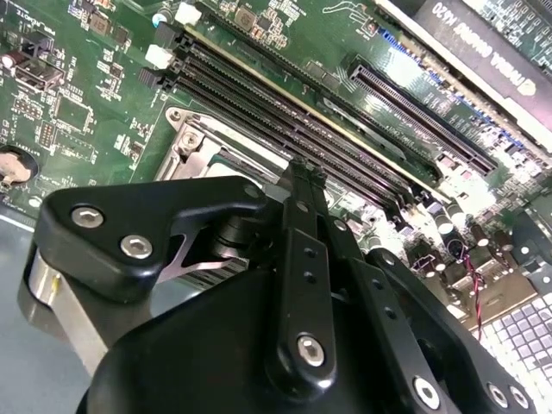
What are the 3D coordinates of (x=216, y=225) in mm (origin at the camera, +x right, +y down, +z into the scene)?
(-18, 6, 105)

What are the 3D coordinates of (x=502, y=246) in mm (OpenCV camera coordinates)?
(134, 24, 199)

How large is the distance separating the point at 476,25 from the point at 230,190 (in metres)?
0.077

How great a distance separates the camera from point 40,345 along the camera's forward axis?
31.2 cm

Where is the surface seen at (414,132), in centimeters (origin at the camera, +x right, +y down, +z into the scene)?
(6.9, -3.6, 16.9)

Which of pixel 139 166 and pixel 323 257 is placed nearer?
pixel 323 257

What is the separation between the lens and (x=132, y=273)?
67 mm

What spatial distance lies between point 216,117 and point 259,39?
0.043 metres

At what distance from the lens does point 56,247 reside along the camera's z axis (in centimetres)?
6.8

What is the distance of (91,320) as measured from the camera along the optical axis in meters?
0.065

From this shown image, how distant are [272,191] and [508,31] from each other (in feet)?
0.389

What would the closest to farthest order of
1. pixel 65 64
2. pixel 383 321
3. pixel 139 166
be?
pixel 383 321 → pixel 65 64 → pixel 139 166

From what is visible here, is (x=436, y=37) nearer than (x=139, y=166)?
Yes

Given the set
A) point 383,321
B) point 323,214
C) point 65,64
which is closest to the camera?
point 383,321

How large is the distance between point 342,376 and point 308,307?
1.5 centimetres

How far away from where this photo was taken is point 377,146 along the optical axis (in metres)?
0.147

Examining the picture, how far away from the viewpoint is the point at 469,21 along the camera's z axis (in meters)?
0.079

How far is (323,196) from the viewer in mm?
138

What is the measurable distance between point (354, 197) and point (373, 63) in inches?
2.91

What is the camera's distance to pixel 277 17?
142 millimetres

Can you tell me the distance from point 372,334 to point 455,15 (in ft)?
0.247

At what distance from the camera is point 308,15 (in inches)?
5.55

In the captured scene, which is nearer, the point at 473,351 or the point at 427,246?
the point at 473,351
